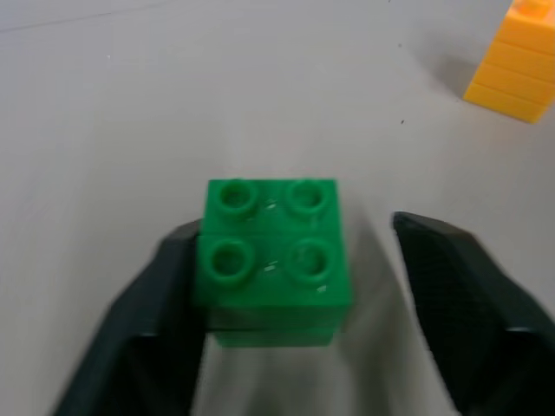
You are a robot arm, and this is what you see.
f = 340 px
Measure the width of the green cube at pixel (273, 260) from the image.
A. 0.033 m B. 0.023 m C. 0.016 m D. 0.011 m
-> A
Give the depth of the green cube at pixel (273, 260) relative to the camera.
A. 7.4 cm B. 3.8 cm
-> A
